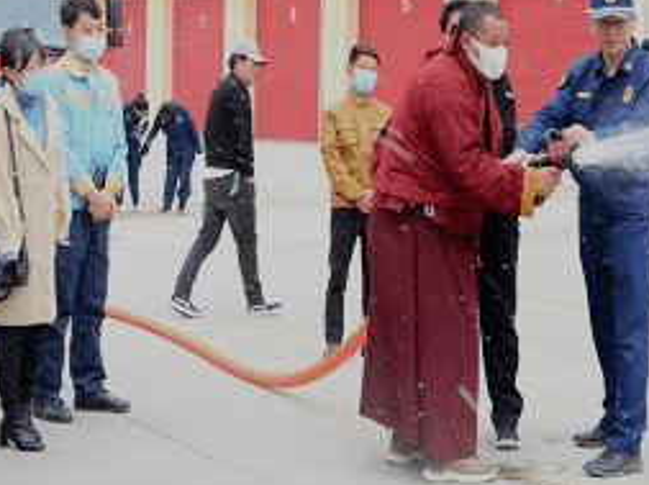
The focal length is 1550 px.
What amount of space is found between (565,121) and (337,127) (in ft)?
8.05

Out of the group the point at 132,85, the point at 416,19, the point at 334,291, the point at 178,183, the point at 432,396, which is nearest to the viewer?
the point at 432,396

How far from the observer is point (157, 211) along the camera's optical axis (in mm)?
20061

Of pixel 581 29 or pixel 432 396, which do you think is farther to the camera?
pixel 581 29

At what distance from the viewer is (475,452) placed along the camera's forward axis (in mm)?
6120

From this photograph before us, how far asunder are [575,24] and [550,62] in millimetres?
1190

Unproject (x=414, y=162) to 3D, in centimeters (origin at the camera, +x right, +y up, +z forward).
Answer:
(36, 32, 617)

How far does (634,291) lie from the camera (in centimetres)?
638

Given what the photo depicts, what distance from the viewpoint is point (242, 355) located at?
29.8 feet

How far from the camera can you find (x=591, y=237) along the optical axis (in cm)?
658

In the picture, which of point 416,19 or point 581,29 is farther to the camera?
point 416,19

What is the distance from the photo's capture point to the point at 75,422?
23.8 feet

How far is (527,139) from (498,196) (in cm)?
78

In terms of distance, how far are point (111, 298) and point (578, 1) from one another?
17341 millimetres

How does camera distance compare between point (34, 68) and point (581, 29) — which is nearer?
point (34, 68)

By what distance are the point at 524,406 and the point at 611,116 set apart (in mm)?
1688

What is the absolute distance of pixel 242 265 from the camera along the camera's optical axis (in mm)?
10729

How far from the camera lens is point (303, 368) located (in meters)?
8.50

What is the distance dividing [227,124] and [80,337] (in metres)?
3.07

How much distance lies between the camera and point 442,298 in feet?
20.3

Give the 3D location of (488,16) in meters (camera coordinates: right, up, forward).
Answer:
(0.65, 0.90, 6.10)

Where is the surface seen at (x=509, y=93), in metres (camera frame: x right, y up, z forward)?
(0.88, 0.71, 7.30)

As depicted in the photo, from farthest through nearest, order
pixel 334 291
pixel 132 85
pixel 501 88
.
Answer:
pixel 132 85, pixel 334 291, pixel 501 88
